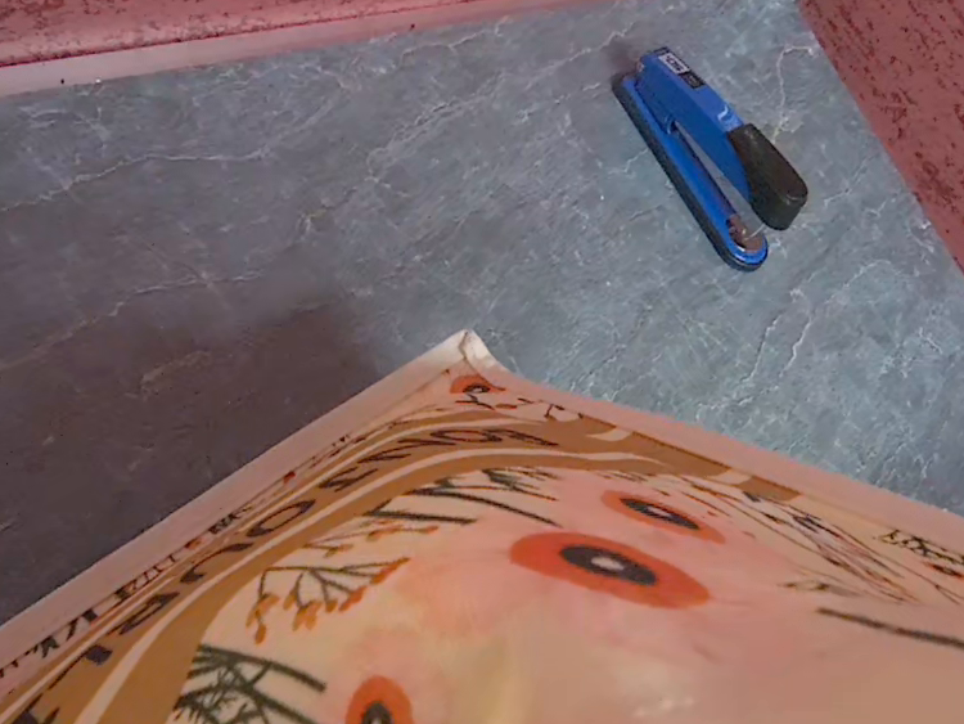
Please estimate the real-world length of the blue stapler, taking its longest visible dimension. (in centimetres) Don't use digits. Fourteen centimetres
Work out how far the blue stapler is from the camera's viewpoint. (in centimetres) Don't use digits. Fifty-seven centimetres
